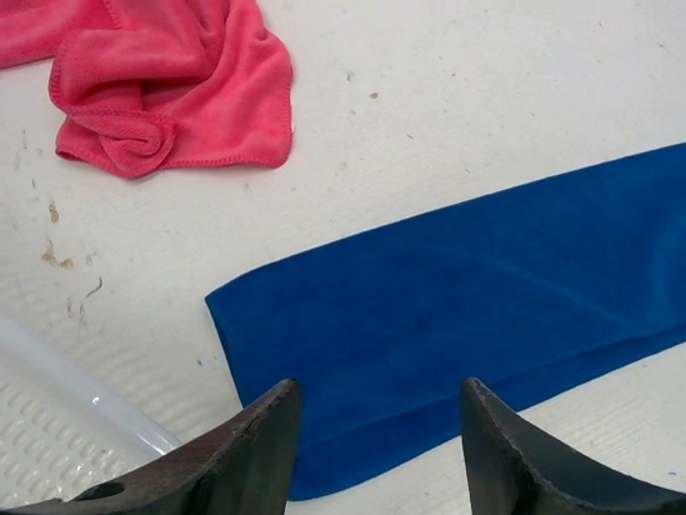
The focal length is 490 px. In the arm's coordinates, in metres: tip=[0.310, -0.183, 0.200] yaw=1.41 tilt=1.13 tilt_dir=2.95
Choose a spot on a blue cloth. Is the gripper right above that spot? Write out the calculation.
Blue cloth: at (531, 288)
Going straight down, the gripper lands at: (372, 419)
Error right in the image ≈ 0.114 m
Error up in the image ≈ 0.095 m
Image right, in the arm's axes = (cos(yaw), sin(yaw)) = (cos(1.41), sin(1.41)) = (0.160, 0.987)
Image up, in the arm's axes = (-sin(yaw), cos(yaw)) = (-0.987, 0.160)
Move = error right * image right + error up * image up = 0.114 * (0.160, 0.987) + 0.095 * (-0.987, 0.160) = (-0.076, 0.128) m
Target = tip + move = (0.310, -0.183) + (-0.076, 0.128) = (0.234, -0.055) m
Distance to move = sqrt((-0.076)^2 + 0.128^2) = 0.149 m
Lined up (within 0.02 m)? 0.149 >= 0.02, so no
